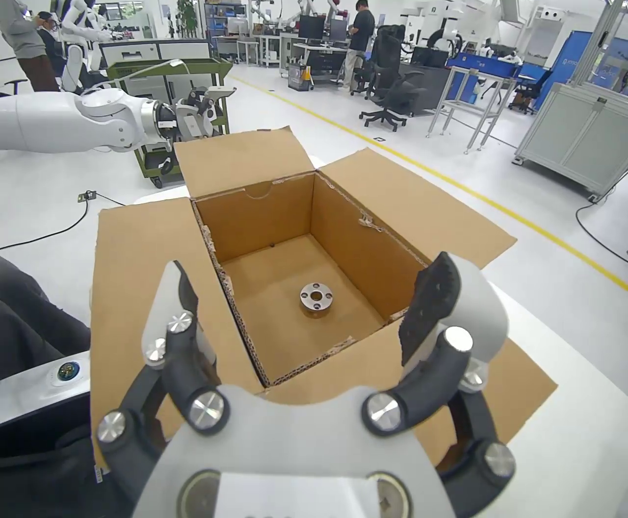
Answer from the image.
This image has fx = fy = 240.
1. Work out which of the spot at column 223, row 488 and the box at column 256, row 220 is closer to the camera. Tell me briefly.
The spot at column 223, row 488, it seems.
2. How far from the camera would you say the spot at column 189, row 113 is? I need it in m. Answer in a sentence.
Its depth is about 0.411 metres.
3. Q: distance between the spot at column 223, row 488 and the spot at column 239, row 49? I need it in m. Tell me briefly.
Just about 6.421 metres.
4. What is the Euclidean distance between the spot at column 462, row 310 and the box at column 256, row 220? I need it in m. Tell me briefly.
Looks like 0.411 metres.
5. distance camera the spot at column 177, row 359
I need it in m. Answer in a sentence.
It's 0.071 metres away.
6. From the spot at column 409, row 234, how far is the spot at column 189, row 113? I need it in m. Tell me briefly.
Around 0.427 metres, point to point.
